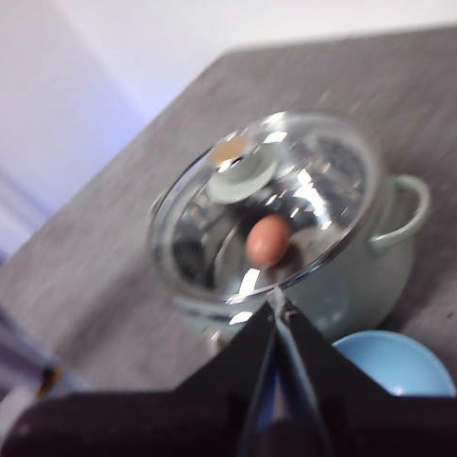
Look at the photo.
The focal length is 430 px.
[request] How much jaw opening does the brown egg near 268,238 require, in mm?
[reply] roughly 42 millimetres
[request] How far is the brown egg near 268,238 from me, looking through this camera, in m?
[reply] roughly 0.433 metres
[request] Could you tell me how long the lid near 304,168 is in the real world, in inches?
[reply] roughly 8.7 inches
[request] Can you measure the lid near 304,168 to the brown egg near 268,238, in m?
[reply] roughly 0.094 metres
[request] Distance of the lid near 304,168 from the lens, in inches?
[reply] roughly 18.6 inches
